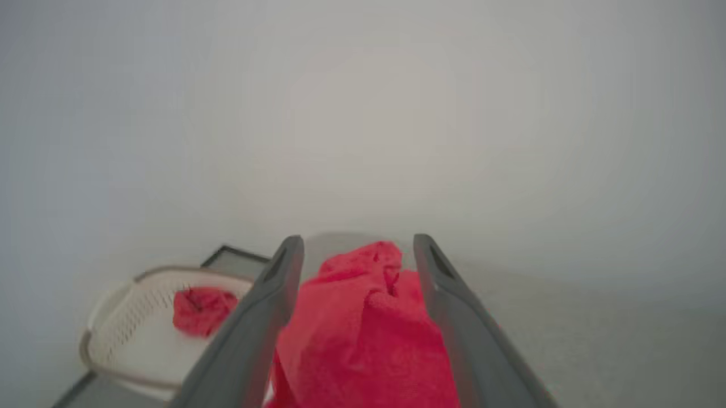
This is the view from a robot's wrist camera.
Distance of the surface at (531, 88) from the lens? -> Around 43.4 centimeters.
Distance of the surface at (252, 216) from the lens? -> Around 76.0 centimeters.
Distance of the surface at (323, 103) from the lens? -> Around 54.5 centimeters.
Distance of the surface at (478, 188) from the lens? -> Around 53.7 centimeters.
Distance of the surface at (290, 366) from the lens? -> Around 23.0 centimeters.
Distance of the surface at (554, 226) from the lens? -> Around 52.6 centimeters.
